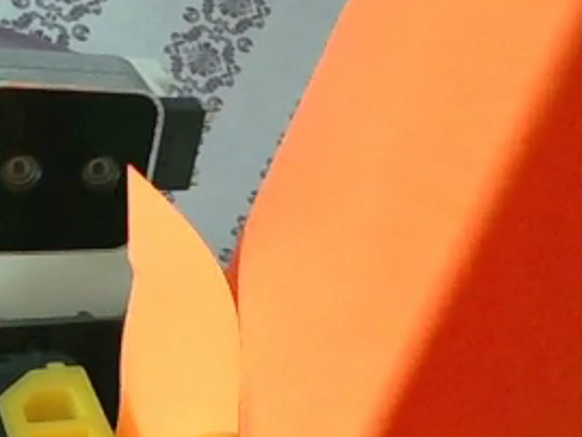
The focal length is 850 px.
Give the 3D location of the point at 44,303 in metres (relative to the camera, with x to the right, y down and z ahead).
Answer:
(-0.056, 0.019, 0.190)

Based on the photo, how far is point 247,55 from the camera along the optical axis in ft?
2.49

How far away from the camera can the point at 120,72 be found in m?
0.18

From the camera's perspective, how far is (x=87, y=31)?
0.71 m

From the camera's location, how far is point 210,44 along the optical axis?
748mm

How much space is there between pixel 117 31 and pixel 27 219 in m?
0.57

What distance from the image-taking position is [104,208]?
18.4cm

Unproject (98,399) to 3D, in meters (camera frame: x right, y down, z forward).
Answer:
(-0.041, 0.038, 0.182)

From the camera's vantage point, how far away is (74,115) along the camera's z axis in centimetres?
17.1

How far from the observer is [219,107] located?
0.76 meters

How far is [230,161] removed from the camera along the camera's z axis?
767 mm

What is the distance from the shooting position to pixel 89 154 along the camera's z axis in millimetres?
176

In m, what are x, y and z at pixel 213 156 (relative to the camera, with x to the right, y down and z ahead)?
(-0.070, -0.056, 0.761)

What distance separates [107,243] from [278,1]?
23.99 inches
